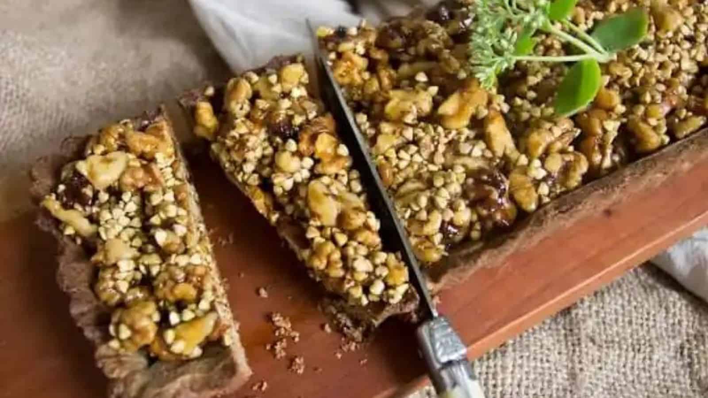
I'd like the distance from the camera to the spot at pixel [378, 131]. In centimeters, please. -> 78.5 centimeters
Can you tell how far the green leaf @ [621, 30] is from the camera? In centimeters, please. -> 79.3 centimeters
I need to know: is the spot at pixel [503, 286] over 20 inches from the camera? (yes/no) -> yes
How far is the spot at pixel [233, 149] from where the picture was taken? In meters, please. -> 0.776 meters
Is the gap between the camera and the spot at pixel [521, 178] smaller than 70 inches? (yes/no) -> yes
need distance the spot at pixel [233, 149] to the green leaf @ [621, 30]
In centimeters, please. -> 18.8 centimeters
